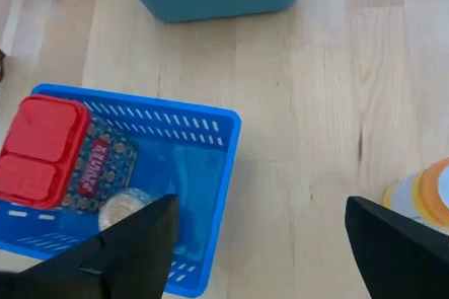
Operator: Is the red-lidded container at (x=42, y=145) rightward of where the gripper currently is? Write 1 for yes and 0 for no.
Robot: 0
Operator: Please say whether the blue basket at (x=183, y=133) lies to the right of the robot's hand. Write 1 for yes and 0 for no.
Robot: 0
Operator: Question for the scene: gripper goes 0.16 m ahead in its facing direction — is the red-lidded container still beyond it? Write 1 for yes and 0 for no.
Robot: 0
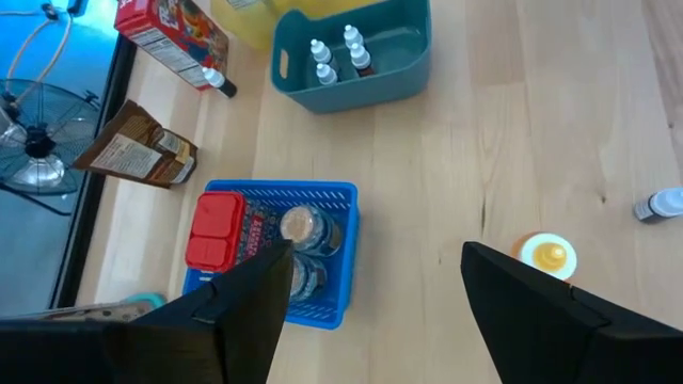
Operator: Is the white-capped dropper bottle at (x=657, y=208) rightward of where the gripper currently is? Write 1 for yes and 0 for no.
Robot: 1
Operator: Please say whether the red-lidded container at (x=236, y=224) lies to the right of the robot's hand. Write 1 for yes and 0 for no.
Robot: 0
Operator: Question for the scene: gripper goes 0.27 m ahead in its facing direction — is the blue tray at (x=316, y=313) still beyond it? Write 1 for yes and 0 for no.
Robot: 0
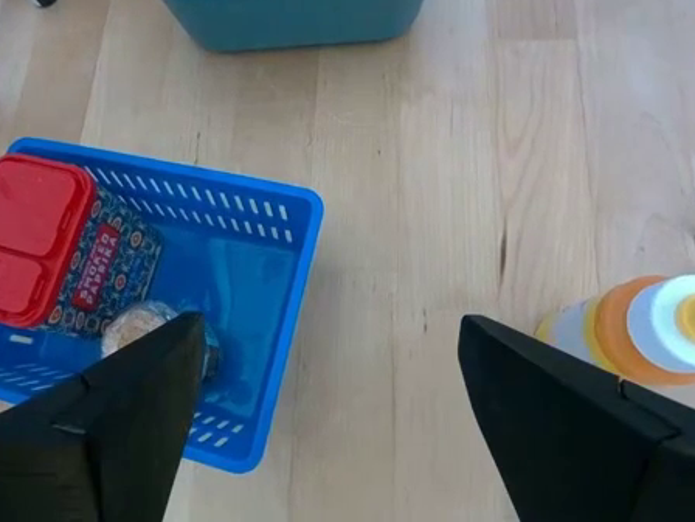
Operator: Is the red-lidded box at (x=53, y=258) rightward of where the gripper currently is? Write 1 for yes and 0 for no.
Robot: 0
Operator: Please say whether the blue plastic basket at (x=236, y=221) lies to the right of the robot's hand. Write 1 for yes and 0 for no.
Robot: 0
Operator: Question for the scene: gripper goes 0.09 m ahead in its facing direction — is the blue plastic basket at (x=236, y=221) still beyond it? Write 1 for yes and 0 for no.
Robot: 1
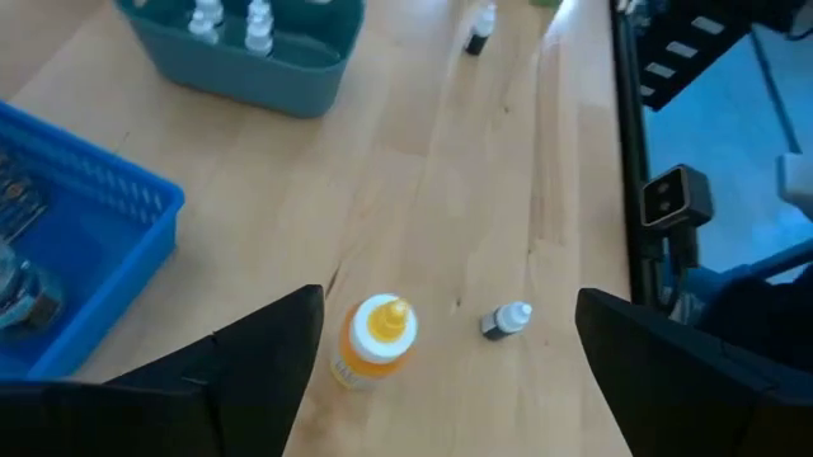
Operator: Is the orange bottle rightward of where the gripper currently is? Write 1 for yes and 0 for no.
Robot: 0
Operator: Please say whether the blue tray at (x=99, y=239) lies to the right of the robot's hand. Write 1 for yes and 0 for no.
Robot: 0
Operator: Question for the scene: gripper goes 0.3 m ahead in its facing direction — is the blue tray at (x=99, y=239) still beyond it? Write 1 for yes and 0 for no.
Robot: 0
